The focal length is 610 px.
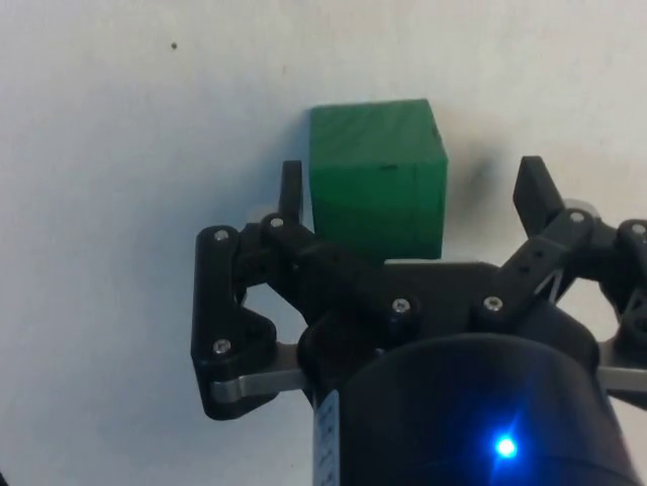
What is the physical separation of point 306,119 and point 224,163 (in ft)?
0.14

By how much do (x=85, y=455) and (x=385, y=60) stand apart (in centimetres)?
32.3

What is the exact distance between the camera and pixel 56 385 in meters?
0.36

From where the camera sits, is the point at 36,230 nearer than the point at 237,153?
No

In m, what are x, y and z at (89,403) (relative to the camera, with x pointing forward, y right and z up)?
(0.375, -0.143, -0.090)

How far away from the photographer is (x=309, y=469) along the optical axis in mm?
418

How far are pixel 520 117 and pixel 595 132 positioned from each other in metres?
0.03

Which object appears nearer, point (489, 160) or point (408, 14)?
point (408, 14)

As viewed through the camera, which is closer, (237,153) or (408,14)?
(408,14)

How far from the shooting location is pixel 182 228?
293mm

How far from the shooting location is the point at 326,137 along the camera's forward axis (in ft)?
0.77

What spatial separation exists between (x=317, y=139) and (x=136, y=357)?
187 millimetres

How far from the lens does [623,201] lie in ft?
0.93

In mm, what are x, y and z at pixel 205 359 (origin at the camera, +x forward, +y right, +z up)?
(146, -28, -25)

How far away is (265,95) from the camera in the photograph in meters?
0.25

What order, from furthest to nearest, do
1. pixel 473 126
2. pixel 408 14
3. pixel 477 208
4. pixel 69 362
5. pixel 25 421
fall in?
pixel 25 421 > pixel 69 362 > pixel 477 208 > pixel 473 126 > pixel 408 14

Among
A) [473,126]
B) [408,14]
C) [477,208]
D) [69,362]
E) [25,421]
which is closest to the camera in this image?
[408,14]

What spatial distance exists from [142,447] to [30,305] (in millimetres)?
130

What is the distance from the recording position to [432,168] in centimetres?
21.5

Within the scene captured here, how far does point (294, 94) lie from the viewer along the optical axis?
0.824 feet

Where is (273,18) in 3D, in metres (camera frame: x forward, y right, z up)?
(0.233, -0.020, 0.088)

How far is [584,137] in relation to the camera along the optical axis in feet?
0.86
